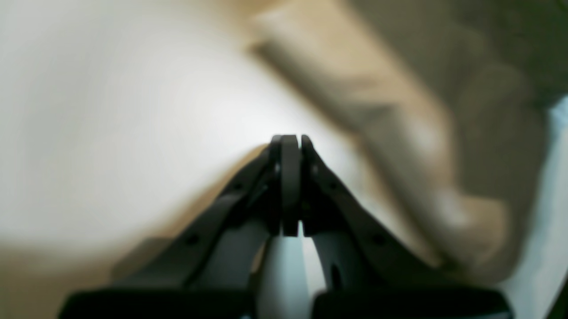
Q: What distance is point column 170, row 47 from the camera at? Answer in cm. Just the number.
A: 11.0
Q: Please tell me the depth of point column 140, row 141 as seen from the camera. Answer in cm. Just the number.
A: 10.6
Q: In this picture, how far from the camera is point column 187, row 121? Answer in cm. Just the number.
A: 11.2
Q: What's the camera depth reading for point column 87, row 37? Answer in cm. Just the number.
A: 10.1
